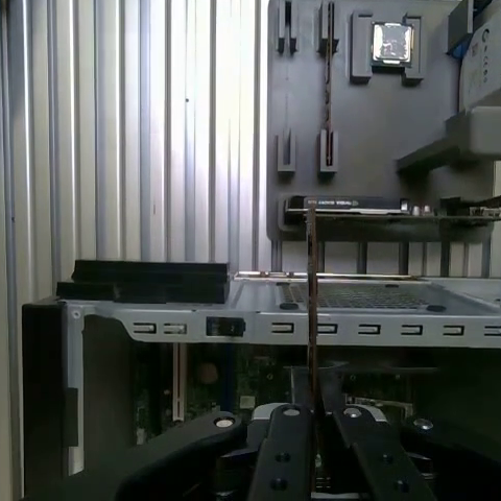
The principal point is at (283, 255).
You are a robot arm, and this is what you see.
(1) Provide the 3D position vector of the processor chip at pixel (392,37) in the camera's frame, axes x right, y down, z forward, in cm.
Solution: (9.3, -18.6, 34.9)
